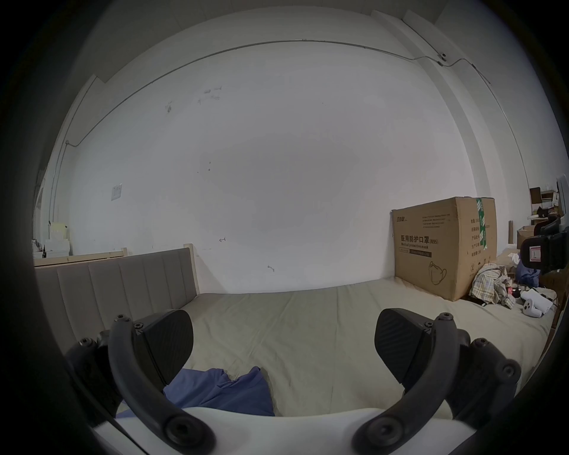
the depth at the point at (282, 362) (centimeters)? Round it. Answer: About 41 centimeters from the camera.
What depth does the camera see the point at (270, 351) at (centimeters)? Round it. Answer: It's about 47 centimeters away.
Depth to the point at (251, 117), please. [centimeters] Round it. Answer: Estimated at 116 centimeters.
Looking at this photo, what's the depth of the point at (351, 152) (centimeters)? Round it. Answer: Its depth is about 112 centimeters.
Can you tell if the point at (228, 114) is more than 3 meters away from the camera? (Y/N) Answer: N
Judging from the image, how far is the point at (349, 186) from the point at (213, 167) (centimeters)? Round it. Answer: Looks like 102 centimeters.
